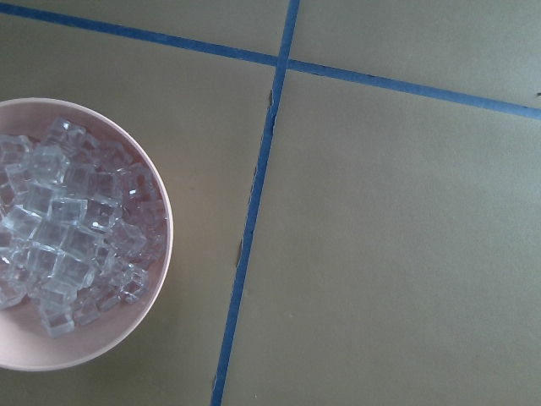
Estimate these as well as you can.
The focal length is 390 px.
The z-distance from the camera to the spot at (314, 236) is 15.3 inches.
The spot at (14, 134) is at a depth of 12.9 inches.
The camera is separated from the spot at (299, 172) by 15.3 inches.
